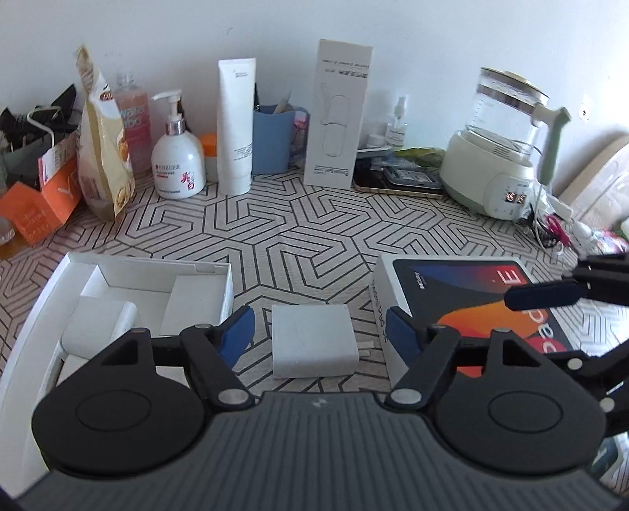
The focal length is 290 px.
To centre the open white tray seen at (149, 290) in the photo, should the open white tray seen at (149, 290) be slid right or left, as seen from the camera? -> Right.
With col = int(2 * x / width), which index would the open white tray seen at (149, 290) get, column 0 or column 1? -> Column 0.
